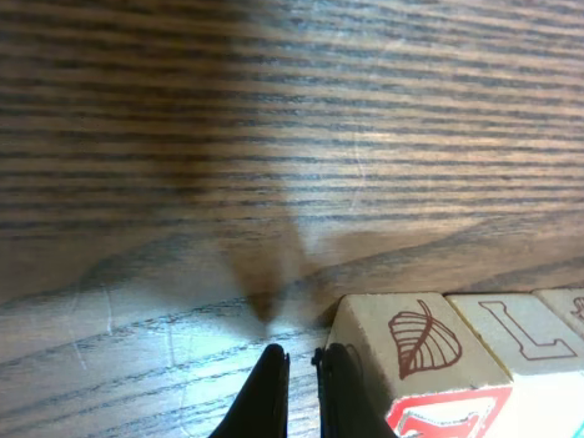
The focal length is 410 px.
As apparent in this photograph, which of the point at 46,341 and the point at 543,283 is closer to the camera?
the point at 46,341

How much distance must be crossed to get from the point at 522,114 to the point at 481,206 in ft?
0.074

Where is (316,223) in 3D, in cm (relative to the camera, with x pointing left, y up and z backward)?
(-0.5, -0.1, -8.8)

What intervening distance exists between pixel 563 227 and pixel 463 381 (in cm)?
5.4

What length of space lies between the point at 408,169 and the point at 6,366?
0.097 metres

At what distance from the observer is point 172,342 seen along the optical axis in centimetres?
9.6

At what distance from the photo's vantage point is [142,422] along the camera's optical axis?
0.352 ft

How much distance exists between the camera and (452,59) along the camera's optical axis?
0.248 feet

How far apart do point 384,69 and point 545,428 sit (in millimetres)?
93

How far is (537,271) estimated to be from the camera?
0.113 m

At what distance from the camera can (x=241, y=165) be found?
7.7 centimetres

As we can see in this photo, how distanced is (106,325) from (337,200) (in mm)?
57

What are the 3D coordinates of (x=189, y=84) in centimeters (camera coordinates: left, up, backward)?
(1.7, 2.2, -6.8)

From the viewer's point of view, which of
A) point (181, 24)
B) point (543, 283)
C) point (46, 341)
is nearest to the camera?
point (181, 24)

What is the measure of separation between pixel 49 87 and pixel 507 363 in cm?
10.3

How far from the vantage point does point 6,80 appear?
0.062m

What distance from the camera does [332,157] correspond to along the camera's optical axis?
0.264 ft

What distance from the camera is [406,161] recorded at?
0.278 feet

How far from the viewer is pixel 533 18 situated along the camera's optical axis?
7.5cm

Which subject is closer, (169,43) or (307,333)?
(169,43)

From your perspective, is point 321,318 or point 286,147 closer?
point 286,147

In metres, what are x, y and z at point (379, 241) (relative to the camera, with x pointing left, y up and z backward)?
(-0.021, -0.005, -0.094)

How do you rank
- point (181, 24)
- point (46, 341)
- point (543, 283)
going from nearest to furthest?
point (181, 24) < point (46, 341) < point (543, 283)
